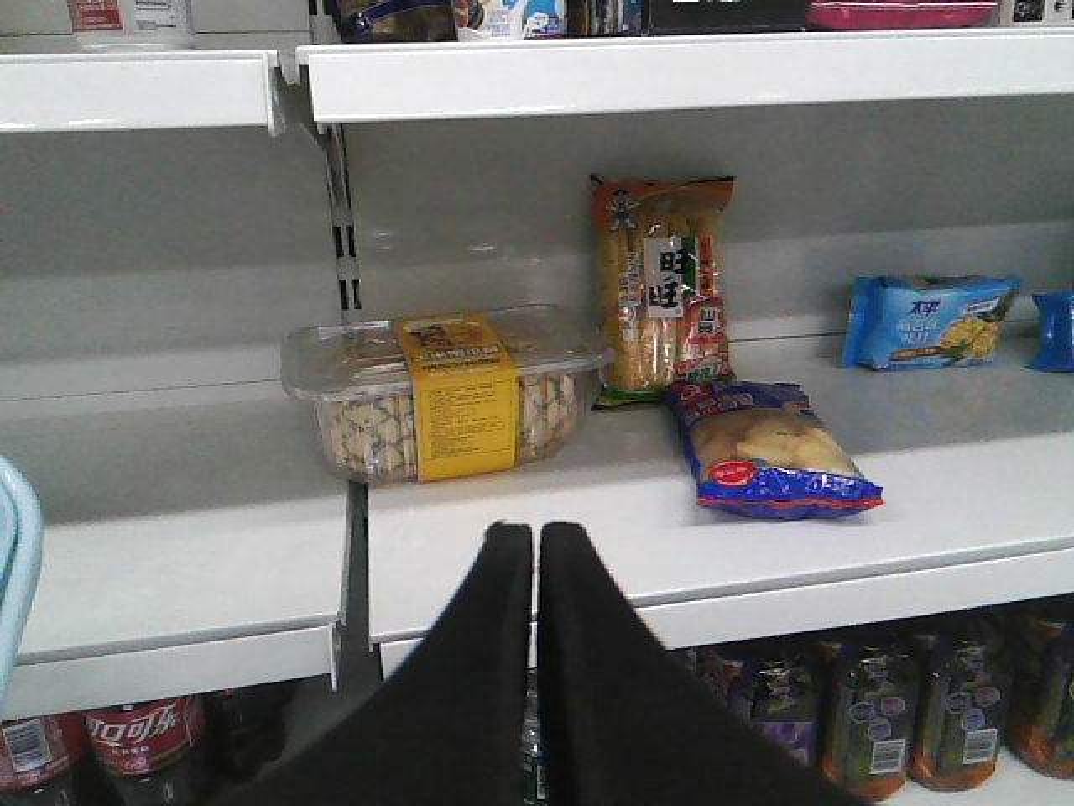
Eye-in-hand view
To fit around the yellow label, the fingers should spread 2.9 inches.
The distance between the lens and the yellow label is 23.4 inches.
